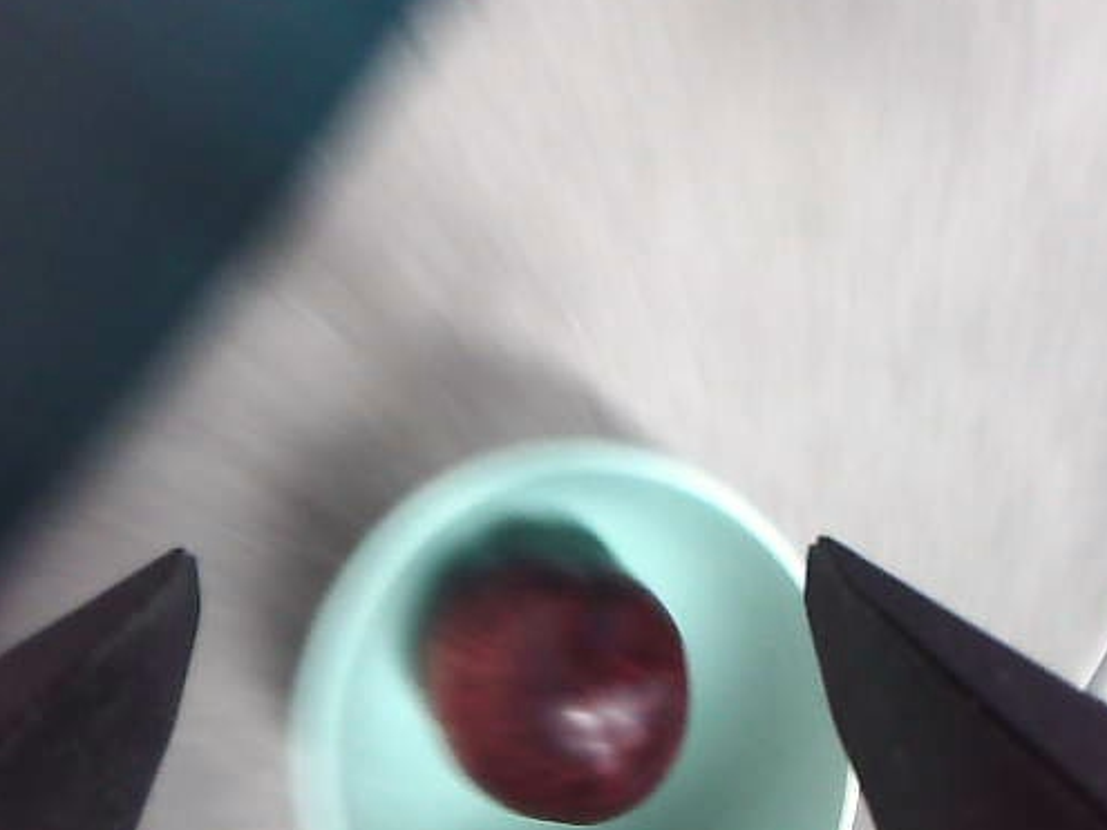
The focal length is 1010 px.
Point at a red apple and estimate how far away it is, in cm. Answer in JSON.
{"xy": [557, 672], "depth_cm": 21.4}
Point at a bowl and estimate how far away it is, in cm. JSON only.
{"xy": [761, 786], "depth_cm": 24.4}
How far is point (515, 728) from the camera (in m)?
0.213
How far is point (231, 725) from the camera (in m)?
0.260
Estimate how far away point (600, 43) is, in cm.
29.2
